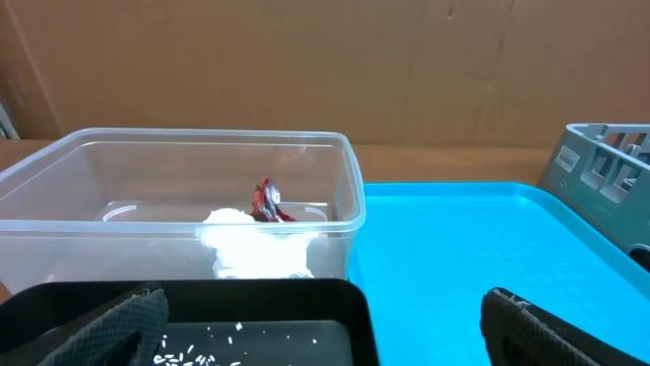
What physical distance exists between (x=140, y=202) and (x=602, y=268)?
21.43 inches

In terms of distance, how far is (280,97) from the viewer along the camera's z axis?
0.581 m

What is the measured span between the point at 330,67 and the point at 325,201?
24.9cm

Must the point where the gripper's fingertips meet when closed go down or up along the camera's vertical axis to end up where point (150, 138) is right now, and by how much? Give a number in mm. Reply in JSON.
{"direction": "up", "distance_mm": 87}

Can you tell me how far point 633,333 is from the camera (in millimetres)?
283

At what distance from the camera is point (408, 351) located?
260 millimetres

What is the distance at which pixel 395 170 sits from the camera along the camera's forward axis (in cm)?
53.3

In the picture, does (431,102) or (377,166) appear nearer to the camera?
(377,166)

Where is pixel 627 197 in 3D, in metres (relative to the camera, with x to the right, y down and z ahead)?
(0.335, 0.014, 0.364)

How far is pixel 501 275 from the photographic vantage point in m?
0.335

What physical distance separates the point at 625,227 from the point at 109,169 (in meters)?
0.603

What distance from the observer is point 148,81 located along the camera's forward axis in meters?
0.563

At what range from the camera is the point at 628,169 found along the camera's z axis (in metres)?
0.363

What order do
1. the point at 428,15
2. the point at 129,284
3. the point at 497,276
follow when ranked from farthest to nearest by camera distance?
the point at 428,15
the point at 497,276
the point at 129,284

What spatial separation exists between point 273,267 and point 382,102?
0.414 m

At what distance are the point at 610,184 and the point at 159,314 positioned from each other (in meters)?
0.479

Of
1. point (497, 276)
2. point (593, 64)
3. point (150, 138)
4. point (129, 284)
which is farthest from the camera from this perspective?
point (593, 64)

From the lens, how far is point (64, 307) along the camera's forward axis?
0.264 m

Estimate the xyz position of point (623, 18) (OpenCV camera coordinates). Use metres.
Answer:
(0.484, -0.271, 0.535)

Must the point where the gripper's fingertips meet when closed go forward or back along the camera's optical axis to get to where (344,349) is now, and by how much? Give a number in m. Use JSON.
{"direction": "forward", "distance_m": 0.167}

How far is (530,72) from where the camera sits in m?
0.575

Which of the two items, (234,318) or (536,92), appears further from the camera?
(536,92)

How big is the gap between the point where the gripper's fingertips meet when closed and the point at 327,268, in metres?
0.190

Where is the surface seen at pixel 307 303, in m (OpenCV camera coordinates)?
(-0.016, 0.099, 0.276)

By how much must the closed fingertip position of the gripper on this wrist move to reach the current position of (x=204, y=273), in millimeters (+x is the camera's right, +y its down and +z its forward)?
(-97, 38, 169)

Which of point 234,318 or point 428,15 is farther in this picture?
point 428,15

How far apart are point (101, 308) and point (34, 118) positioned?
0.726 m
